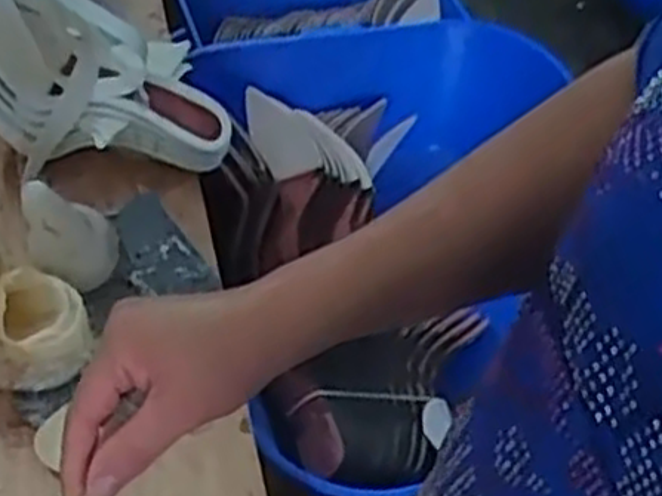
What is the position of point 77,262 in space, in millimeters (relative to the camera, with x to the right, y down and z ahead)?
(-197, 11, 774)

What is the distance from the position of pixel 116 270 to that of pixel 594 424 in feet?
1.951

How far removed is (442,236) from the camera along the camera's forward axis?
0.493m

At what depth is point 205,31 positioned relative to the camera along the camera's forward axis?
169.8 cm

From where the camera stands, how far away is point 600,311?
26.4 centimetres

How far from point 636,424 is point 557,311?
0.044 m

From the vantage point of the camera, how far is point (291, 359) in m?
0.475

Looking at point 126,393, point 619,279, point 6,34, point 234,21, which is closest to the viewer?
point 619,279

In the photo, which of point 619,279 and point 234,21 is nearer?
point 619,279

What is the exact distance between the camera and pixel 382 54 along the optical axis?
125.9 cm

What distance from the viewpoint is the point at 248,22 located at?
175.3cm

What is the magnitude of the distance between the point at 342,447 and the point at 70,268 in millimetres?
330

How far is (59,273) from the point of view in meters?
0.781

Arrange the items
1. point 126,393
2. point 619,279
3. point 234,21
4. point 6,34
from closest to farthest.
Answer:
point 619,279 → point 126,393 → point 6,34 → point 234,21

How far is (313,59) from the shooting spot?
121.4 cm

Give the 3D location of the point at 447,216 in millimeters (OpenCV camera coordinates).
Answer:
(56, -15, 496)

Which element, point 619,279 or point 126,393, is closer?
point 619,279

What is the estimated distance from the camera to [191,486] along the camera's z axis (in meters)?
0.715

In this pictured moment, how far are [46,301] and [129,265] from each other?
0.079 meters

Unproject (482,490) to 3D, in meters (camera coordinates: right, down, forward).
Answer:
(0.050, 0.081, 0.336)

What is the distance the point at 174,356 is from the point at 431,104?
896 millimetres

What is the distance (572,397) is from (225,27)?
1519 mm
